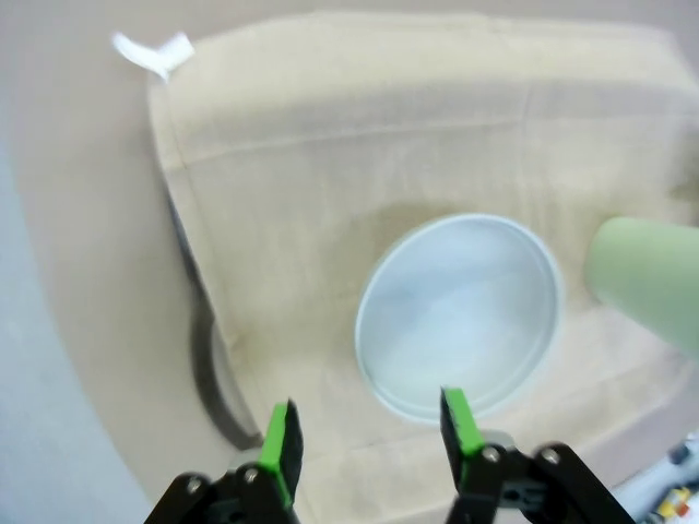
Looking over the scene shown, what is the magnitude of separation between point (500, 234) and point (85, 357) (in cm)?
27.8

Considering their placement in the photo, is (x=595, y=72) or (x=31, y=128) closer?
(x=31, y=128)

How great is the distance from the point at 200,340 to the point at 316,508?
0.516 feet

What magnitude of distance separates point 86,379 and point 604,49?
46.5 cm

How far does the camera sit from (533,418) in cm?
29.7

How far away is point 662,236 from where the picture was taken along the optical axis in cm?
19.5

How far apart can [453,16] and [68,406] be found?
0.374 m

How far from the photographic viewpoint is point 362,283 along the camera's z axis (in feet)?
0.780

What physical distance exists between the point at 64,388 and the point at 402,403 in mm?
236

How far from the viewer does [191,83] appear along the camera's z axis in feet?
0.629

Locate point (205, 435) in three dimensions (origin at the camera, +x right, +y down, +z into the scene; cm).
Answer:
(-9.5, 11.4, 24.8)

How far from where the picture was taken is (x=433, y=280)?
0.762ft

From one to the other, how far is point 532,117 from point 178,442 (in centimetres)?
33.1

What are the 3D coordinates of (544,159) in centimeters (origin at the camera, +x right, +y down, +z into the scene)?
(13.8, -7.6, 24.0)

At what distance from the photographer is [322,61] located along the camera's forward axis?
0.661 feet

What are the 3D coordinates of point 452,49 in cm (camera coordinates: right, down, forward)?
(6.9, -13.8, 21.5)

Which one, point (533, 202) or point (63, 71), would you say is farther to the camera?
point (533, 202)

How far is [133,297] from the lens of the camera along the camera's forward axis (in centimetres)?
21.6

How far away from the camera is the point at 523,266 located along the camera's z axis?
236 mm

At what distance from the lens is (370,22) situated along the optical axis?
7.95 inches
